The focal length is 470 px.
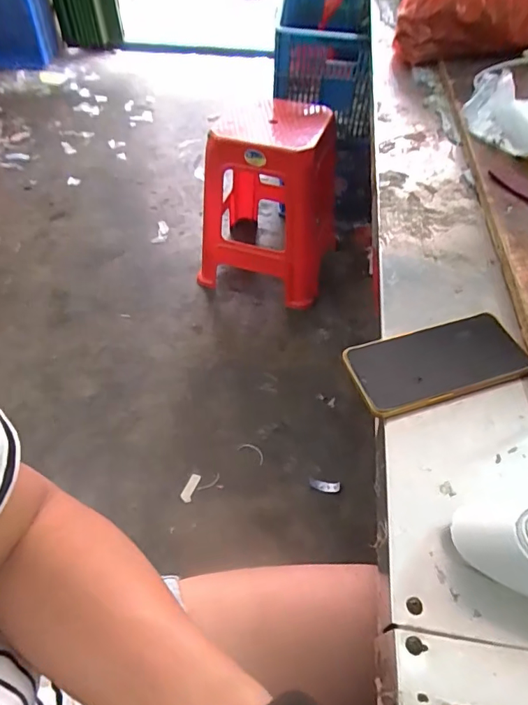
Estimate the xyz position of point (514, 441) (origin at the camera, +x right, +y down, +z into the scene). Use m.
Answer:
(0.204, 0.073, 0.385)

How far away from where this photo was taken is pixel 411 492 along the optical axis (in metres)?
0.363

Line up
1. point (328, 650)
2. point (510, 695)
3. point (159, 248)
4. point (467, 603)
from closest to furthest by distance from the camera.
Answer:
point (510, 695), point (467, 603), point (328, 650), point (159, 248)

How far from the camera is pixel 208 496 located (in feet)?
3.692

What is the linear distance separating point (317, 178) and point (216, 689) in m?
1.336

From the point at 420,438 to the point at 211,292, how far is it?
1.267 metres

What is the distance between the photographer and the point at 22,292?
5.291 ft

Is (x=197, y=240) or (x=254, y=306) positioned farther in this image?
(x=197, y=240)

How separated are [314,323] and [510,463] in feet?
3.666

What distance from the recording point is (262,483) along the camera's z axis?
1134 millimetres

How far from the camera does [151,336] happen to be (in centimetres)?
140.8

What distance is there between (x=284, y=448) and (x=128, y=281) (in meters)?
0.919

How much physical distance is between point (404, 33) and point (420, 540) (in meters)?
0.922

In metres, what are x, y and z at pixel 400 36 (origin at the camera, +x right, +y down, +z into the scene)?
(0.257, -0.596, 0.890)

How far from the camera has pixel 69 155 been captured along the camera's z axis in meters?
2.178

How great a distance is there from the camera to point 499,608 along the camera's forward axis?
0.308 meters

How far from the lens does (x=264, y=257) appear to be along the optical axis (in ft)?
4.723

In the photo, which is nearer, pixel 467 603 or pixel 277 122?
pixel 467 603

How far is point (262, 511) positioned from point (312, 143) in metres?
0.926

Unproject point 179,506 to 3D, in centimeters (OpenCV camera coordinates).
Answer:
(-19.8, 36.3, 111.2)

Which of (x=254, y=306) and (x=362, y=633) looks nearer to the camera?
(x=362, y=633)

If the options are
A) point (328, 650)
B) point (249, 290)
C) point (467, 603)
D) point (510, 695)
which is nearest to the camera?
point (510, 695)

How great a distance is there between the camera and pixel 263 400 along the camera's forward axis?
125.0cm
